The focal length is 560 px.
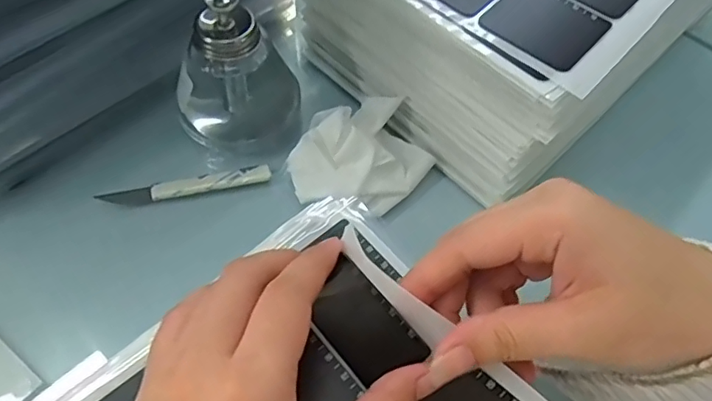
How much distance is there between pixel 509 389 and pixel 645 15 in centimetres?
21.1

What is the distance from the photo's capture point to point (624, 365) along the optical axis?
0.669 feet

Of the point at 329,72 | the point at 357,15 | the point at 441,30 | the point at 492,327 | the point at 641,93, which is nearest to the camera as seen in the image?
the point at 492,327

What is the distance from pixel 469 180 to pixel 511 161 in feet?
0.150

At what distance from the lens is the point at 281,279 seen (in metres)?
0.208

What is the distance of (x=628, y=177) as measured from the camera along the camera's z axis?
1.888 ft

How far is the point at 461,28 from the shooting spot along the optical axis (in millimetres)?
298

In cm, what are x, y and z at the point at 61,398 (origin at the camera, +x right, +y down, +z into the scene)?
(-13.3, 8.9, 25.3)

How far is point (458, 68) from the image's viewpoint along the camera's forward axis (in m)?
0.316

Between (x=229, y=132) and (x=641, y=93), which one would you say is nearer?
(x=229, y=132)

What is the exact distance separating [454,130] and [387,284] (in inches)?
6.03

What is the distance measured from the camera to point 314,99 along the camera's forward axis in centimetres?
42.3

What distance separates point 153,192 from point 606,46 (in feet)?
0.912

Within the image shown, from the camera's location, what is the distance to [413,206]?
0.373m

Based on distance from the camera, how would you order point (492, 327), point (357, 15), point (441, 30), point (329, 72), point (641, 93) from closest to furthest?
1. point (492, 327)
2. point (441, 30)
3. point (357, 15)
4. point (329, 72)
5. point (641, 93)

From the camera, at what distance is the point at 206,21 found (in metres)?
0.326

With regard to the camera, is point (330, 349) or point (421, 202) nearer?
point (330, 349)

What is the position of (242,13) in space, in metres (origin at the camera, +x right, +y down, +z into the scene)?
(-0.068, -0.112, 0.337)

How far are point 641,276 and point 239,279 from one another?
0.144m

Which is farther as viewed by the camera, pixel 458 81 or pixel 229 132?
pixel 229 132

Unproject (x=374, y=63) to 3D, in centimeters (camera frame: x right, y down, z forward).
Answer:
(1.2, -9.1, 37.2)

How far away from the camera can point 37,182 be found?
14.44 inches
